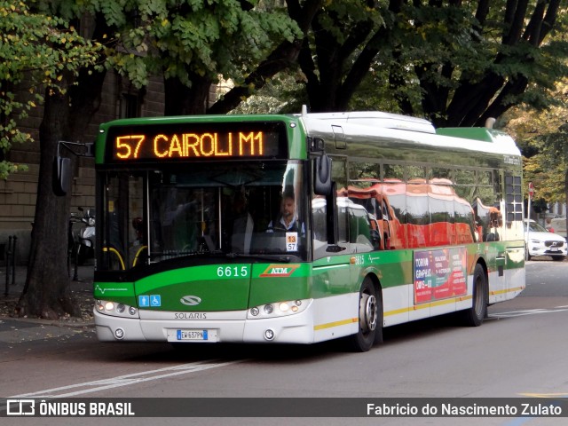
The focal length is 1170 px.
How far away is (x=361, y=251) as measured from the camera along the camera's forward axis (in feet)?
47.9

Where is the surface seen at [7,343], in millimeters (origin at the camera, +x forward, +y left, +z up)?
(16203, 3817, -1795)

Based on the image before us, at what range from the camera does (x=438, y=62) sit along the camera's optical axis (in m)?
29.2

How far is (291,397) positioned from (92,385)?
2.12 m

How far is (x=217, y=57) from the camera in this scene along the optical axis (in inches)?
688

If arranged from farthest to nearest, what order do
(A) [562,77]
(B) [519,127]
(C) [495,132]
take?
(B) [519,127]
(A) [562,77]
(C) [495,132]

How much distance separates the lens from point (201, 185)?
13.1 meters

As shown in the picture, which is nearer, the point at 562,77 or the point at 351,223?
the point at 351,223

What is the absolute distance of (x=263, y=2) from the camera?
84.0 ft

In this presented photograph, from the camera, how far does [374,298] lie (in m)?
14.9

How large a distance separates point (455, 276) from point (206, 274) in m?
6.04

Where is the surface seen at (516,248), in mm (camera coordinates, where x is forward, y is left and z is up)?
(21156, -4184, -648)

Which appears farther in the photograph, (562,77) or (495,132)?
(562,77)

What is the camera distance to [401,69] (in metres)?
29.9

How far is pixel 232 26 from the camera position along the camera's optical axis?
16469 millimetres

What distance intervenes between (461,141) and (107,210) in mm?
7229

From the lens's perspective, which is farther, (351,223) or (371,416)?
(351,223)

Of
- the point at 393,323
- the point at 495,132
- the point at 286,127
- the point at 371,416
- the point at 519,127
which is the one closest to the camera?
the point at 371,416

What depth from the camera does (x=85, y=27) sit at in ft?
104

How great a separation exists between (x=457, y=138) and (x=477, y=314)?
2.88 metres

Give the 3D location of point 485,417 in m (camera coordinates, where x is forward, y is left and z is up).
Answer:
(9.36, -1.60, -1.63)

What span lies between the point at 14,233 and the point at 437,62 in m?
11.5

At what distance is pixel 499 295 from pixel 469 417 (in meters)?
11.1
